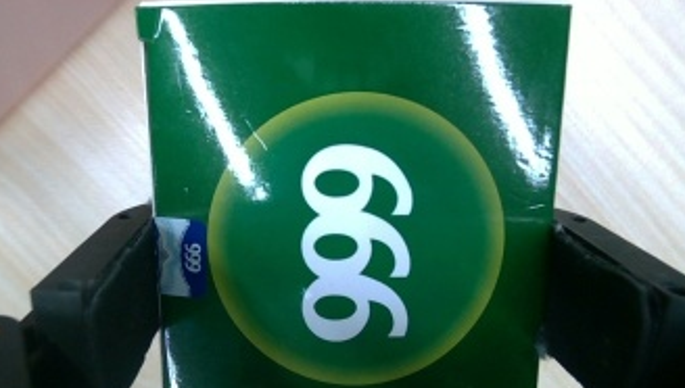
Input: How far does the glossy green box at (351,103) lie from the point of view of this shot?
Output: about 8.1 centimetres
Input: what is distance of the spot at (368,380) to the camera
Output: about 8.8 centimetres
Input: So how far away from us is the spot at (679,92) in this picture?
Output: about 22.3 centimetres
